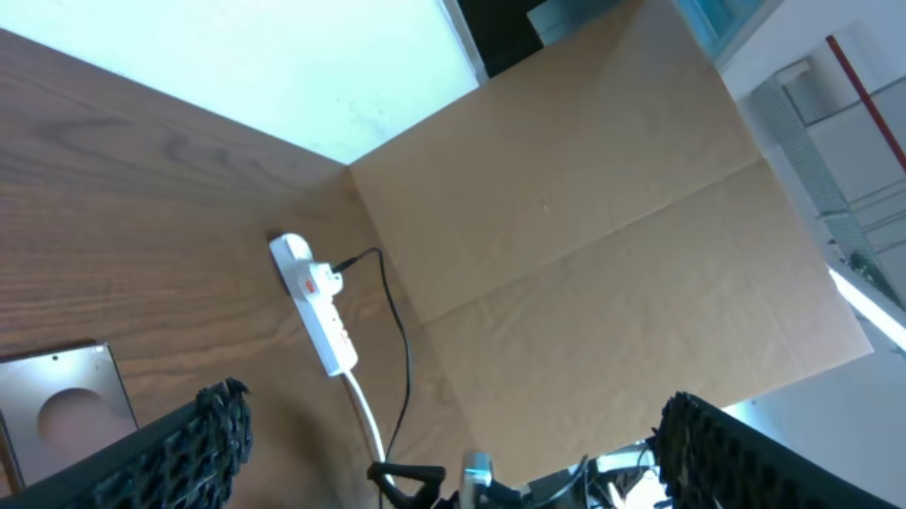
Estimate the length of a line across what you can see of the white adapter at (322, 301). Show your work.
Real size ≈ 20.5 cm
Edges: (291, 234), (353, 366)
Size in the image = √((353 - 291)² + (366 - 234)²) = 146 px
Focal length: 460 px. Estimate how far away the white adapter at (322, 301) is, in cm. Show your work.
Depth = focal length · real size / size in the image = 460 · 20.5 / 146 = 64.6 cm
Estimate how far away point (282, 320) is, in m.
0.592
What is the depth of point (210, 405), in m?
0.089
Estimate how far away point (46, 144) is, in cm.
39.6
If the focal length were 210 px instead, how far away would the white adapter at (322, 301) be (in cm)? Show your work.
Depth = focal length · real size / size in the image = 210 · 20.5 / 146 = 29.5 cm
